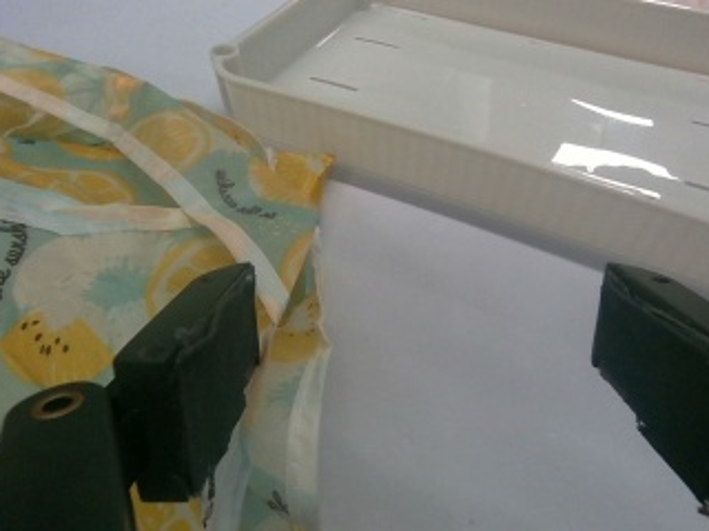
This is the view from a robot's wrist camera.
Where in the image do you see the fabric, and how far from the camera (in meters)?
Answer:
column 49, row 288, 0.13 metres
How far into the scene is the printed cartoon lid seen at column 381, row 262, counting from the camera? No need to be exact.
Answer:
No printed cartoon lid in view, so I can't say.
